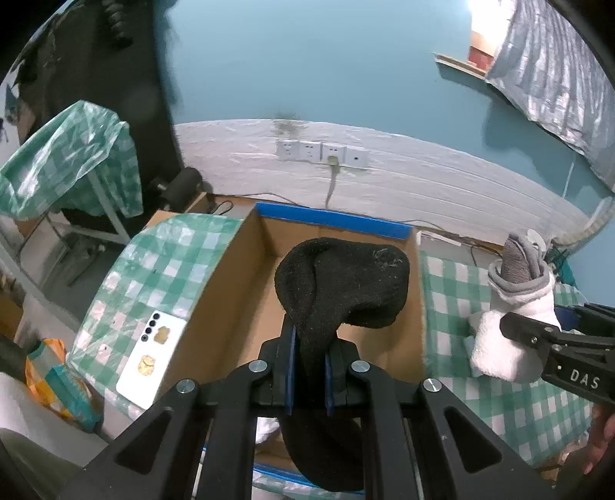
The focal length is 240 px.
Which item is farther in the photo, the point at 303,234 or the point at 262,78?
the point at 262,78

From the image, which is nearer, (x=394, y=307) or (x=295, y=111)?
(x=394, y=307)

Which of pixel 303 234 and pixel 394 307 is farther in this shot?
pixel 303 234

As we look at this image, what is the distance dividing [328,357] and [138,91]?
3.366 feet

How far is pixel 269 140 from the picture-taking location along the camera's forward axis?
81.2cm

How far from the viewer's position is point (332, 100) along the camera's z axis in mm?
644

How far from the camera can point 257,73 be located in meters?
0.60

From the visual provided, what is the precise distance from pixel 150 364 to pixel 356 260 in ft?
1.09

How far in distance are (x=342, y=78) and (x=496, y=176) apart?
0.67 metres

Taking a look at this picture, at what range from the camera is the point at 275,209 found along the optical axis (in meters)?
0.33

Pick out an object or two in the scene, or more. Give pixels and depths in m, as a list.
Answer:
- phone (150, 358): 0.278 m
- black sock (342, 285): 0.121 m
- open cardboard box (231, 292): 0.294 m

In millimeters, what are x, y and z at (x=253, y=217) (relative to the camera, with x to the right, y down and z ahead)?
(-74, -59, 326)

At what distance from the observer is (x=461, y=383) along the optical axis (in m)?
0.25

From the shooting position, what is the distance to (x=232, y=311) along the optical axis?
30.4 centimetres

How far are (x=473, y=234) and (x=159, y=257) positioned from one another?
45.84 inches

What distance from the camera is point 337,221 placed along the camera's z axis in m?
0.32

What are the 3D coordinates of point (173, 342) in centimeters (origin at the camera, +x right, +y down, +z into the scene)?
(-20.1, 12.6, 30.4)

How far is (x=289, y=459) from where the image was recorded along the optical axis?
0.671 feet
